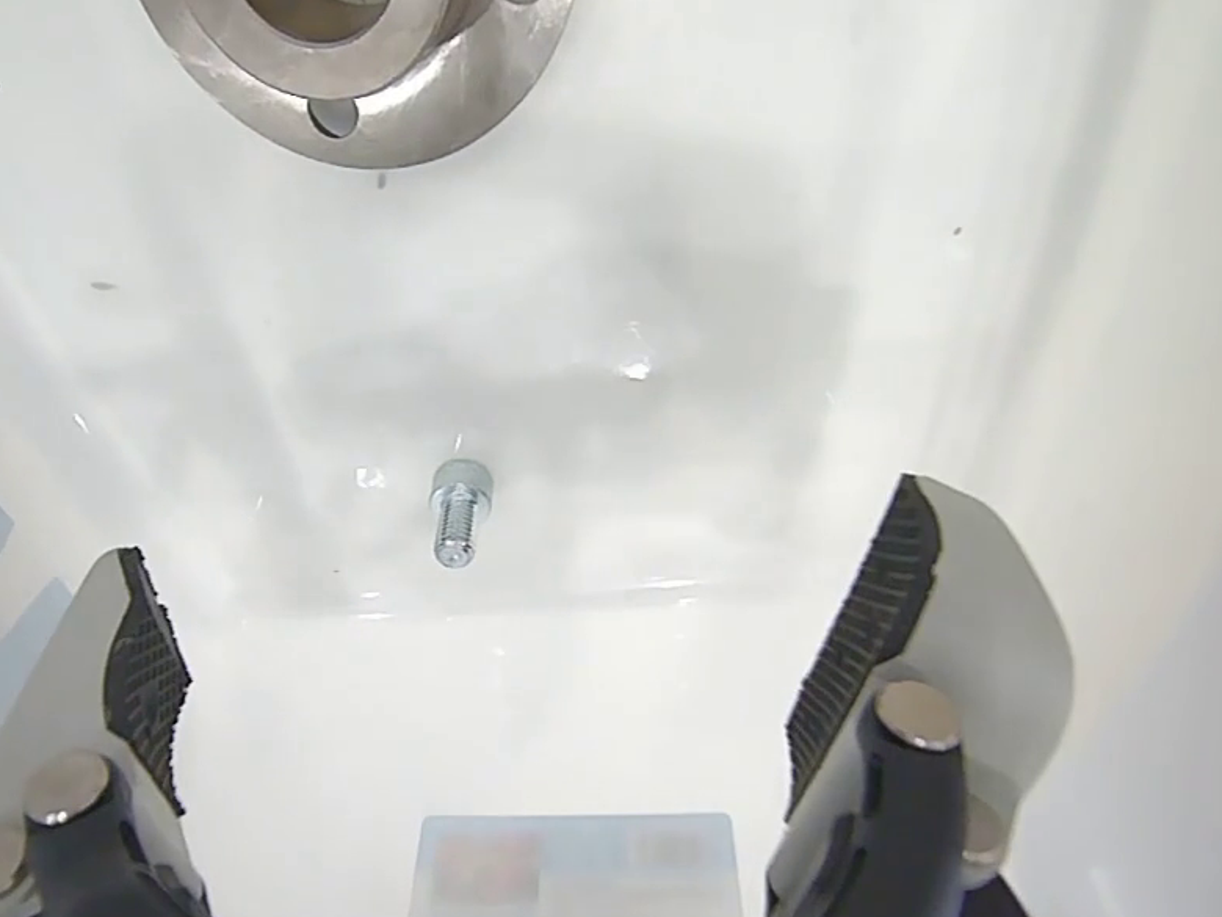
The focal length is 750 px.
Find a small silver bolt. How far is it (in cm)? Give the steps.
Position in the image: (451, 529)
Edge pixels: (450, 568), (466, 458)
Apparent size = sqrt((466 - 450)^2 + (568 - 458)^2) = 111 px
Actual size: about 2.3 cm
Depth = focal length * actual size / apparent size = 750 * 2.3 / 111 = 15.5 cm
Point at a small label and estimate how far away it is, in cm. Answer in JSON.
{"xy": [574, 884], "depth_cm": 13.9}
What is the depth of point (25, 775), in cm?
8.4
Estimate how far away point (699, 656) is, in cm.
19.7
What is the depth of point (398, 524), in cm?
16.7
